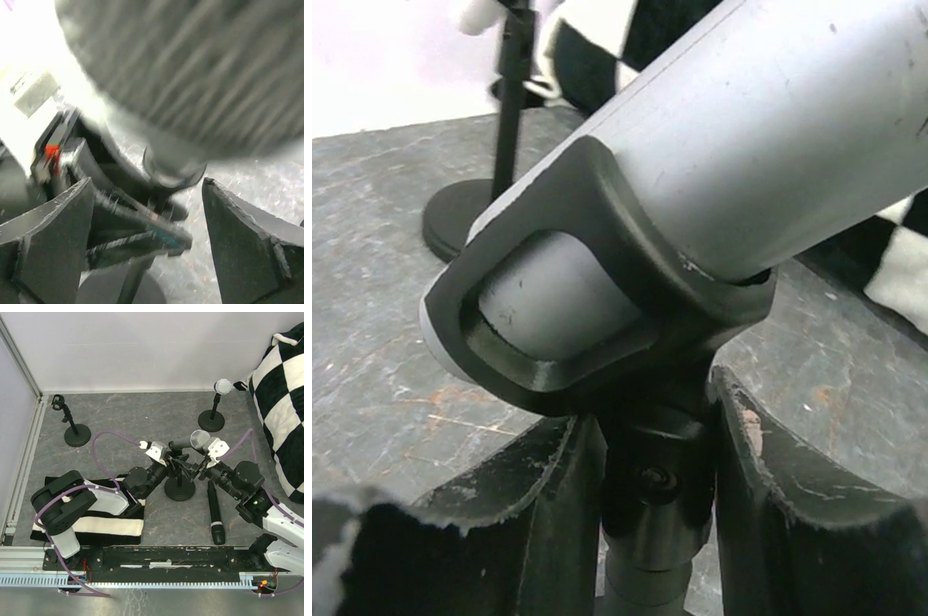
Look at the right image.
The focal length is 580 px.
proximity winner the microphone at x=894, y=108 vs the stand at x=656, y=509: The microphone
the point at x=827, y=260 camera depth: 19.5 in
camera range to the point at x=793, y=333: 17.6 in
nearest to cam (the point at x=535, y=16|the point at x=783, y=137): The point at x=783, y=137
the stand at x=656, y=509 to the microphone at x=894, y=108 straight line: 3.4 in
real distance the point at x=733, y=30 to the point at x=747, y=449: 2.4 in
